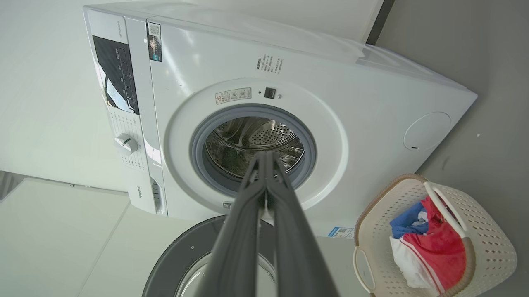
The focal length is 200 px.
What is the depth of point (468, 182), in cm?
44.8
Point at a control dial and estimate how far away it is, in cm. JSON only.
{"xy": [125, 143], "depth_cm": 51.3}
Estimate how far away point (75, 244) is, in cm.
117.7
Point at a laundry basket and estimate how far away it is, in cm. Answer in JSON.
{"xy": [485, 252], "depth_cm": 30.3}
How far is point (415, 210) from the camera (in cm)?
50.1
